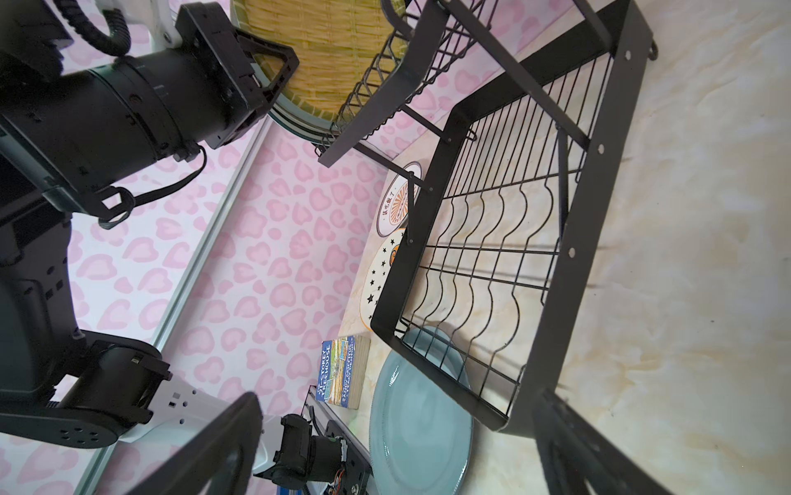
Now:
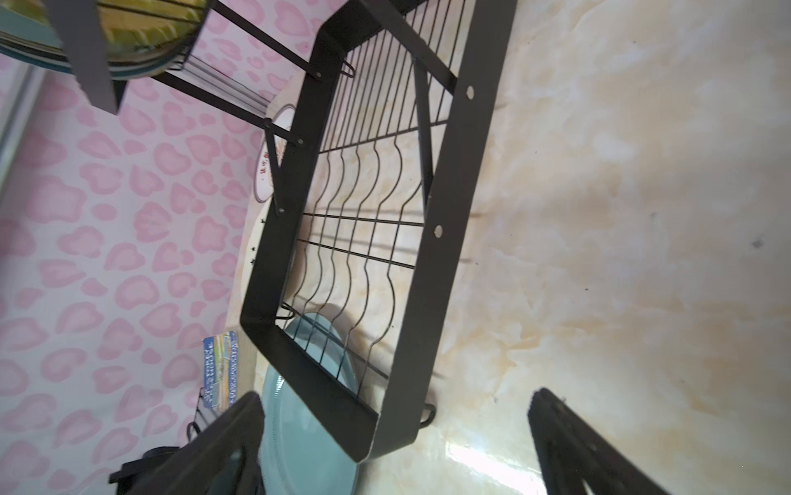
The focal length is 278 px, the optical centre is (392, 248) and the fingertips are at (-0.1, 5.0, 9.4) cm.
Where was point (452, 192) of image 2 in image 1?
[586, 223]
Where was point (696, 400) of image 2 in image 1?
out of view
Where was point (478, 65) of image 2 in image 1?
[608, 128]
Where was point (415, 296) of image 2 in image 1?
[547, 304]
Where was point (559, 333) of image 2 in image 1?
[682, 359]
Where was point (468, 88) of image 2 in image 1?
[599, 146]
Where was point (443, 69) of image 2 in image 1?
[578, 131]
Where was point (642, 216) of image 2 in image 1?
[773, 260]
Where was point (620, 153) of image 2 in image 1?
[747, 206]
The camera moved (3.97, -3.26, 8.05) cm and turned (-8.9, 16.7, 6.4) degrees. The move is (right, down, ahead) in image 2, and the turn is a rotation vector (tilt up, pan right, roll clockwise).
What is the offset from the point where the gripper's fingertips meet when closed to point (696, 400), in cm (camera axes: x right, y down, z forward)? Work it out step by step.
In image 1: out of view, so can't triangulate
Estimated depth: about 13.1 cm
Right of the camera: about 14.4 cm
Down from the camera: about 6.7 cm
From the fingertips = (right, down, depth) - fingertips = (14.4, 6.7, 13.1) - (-0.1, 5.0, 9.4) = (14.5, 1.7, 3.7) cm
Is that point where the fingertips would close? no
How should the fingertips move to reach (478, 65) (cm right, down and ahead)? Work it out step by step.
In image 1: (608, 128)
Lens distortion: small, but non-square pixels can throw off triangulation
Estimated depth: about 19.6 cm
Right of the camera: about 6.0 cm
Down from the camera: about -12.2 cm
From the fingertips = (right, down, depth) - fingertips = (6.0, -12.2, 19.6) - (-0.1, 5.0, 9.4) = (6.1, -17.2, 10.2) cm
Is that point where the fingertips would close? no
